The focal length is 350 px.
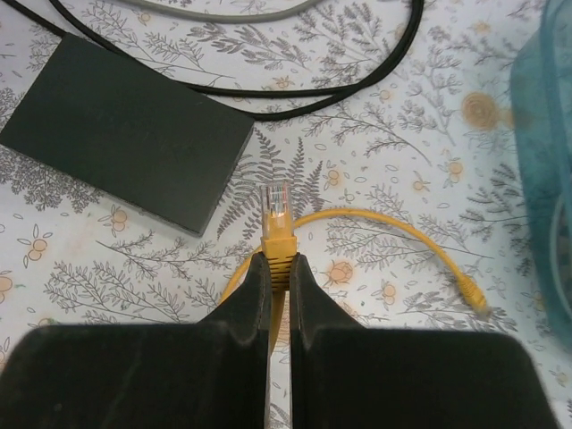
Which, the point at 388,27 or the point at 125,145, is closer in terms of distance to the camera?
the point at 125,145

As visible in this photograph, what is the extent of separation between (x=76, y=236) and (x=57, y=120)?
0.087 metres

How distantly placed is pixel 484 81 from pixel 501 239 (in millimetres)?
155

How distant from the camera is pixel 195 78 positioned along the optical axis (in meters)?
0.300

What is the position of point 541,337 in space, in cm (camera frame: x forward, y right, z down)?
(30.8, 22.6, 10.6)

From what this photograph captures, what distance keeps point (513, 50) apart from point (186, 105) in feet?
1.077

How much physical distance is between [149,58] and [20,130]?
11.5cm

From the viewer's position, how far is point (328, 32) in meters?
0.325

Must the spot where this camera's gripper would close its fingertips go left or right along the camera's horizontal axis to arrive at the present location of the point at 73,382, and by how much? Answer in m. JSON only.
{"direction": "left", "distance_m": 0.018}

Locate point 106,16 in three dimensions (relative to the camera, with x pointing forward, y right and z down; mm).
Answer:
(297, -154, -173)

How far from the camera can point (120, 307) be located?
0.264 m

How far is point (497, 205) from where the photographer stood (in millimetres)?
322

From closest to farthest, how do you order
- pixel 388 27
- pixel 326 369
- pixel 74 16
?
pixel 326 369 < pixel 74 16 < pixel 388 27

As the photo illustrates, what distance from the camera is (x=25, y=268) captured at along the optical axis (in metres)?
0.259

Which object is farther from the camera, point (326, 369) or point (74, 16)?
point (74, 16)

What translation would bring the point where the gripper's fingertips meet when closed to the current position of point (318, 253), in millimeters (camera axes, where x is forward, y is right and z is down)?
(142, 28, 10)

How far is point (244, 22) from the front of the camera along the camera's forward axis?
31.4cm

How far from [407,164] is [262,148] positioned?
0.131 m

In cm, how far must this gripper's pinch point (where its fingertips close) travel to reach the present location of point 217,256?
14.1

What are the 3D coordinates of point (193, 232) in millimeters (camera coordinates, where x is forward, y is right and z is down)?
(262, -69, 11)

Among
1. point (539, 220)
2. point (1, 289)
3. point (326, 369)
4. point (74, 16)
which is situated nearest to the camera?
point (326, 369)

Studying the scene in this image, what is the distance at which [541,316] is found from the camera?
0.311 m

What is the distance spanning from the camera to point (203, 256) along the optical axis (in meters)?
0.278

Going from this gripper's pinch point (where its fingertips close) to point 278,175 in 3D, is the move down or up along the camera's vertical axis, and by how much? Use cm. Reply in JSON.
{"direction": "up", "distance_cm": 5.5}

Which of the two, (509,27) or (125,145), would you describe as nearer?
(125,145)

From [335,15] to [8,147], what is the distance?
293mm

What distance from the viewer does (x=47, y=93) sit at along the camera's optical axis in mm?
255
